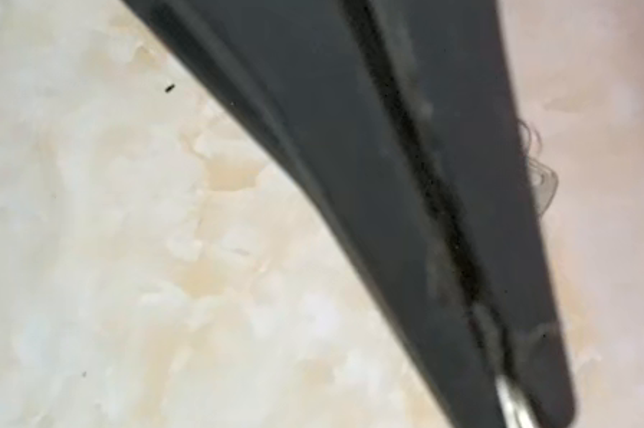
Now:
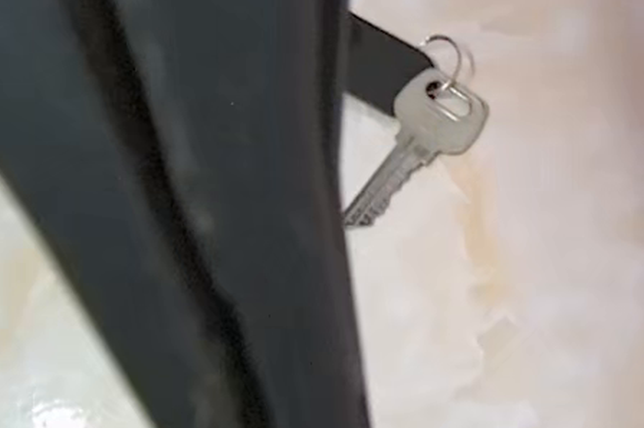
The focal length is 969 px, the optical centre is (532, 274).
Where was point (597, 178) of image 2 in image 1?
out of view
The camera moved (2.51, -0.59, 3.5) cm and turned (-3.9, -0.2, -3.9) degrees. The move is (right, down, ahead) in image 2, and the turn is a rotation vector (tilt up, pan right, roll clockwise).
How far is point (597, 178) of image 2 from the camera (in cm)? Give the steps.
Same point in image 1: out of view, so can't triangulate
Estimated depth: about 27.5 cm
